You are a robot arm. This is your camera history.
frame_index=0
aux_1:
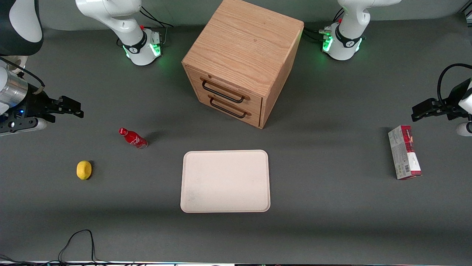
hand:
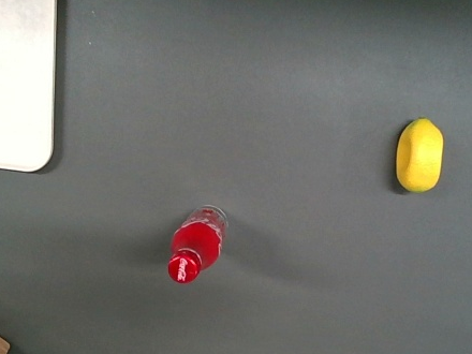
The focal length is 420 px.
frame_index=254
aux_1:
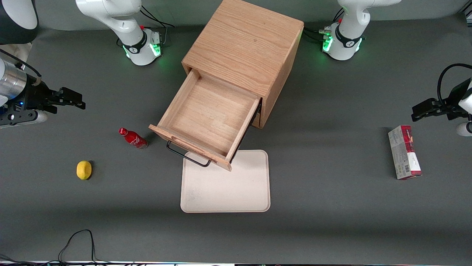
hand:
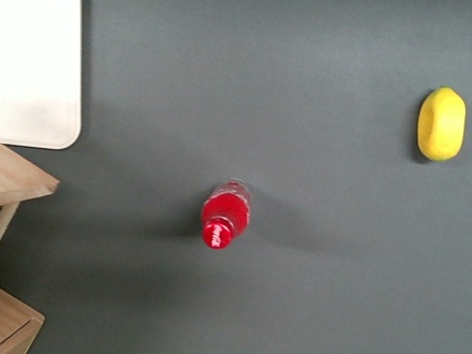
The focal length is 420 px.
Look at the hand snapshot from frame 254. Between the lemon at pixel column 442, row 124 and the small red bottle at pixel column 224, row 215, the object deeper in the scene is the lemon.
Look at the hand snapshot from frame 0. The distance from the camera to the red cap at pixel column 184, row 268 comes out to 361 mm.
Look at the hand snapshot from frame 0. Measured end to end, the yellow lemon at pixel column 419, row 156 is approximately 88 mm.
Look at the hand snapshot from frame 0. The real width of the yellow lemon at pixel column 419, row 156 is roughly 55 mm.
